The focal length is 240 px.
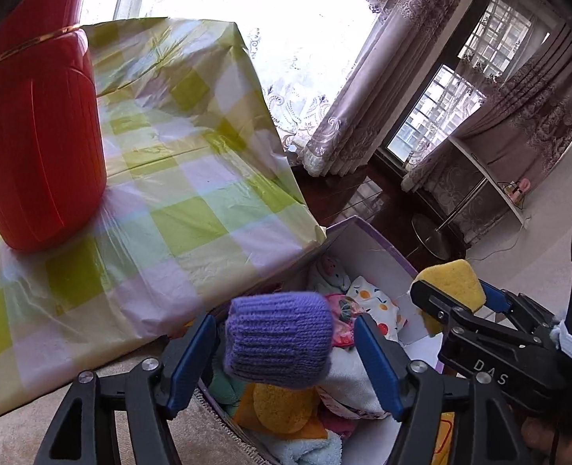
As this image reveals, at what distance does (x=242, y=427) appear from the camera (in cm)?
16.3

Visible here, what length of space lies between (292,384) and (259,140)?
25.4 cm

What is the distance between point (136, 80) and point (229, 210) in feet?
1.13

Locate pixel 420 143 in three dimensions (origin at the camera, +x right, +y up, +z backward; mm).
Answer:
(1092, 748, -1676)

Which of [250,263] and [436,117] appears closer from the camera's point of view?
[250,263]

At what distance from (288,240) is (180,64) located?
1.051 ft

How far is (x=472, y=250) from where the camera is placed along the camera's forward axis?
144.3 cm

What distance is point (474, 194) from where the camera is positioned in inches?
47.80

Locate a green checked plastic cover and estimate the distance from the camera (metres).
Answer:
(177, 201), 0.216 metres

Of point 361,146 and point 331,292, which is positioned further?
point 361,146

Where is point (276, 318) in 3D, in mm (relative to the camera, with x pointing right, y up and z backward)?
(-4, -42, -113)

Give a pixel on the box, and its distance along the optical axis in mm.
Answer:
(370, 245), 357 mm

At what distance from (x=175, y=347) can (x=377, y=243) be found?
0.33m

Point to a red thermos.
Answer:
(36, 150)

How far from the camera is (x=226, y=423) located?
13.4cm

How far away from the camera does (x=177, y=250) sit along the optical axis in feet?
0.60

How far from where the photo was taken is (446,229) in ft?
5.35

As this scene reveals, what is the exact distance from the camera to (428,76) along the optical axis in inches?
53.95

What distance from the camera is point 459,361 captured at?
0.08 m
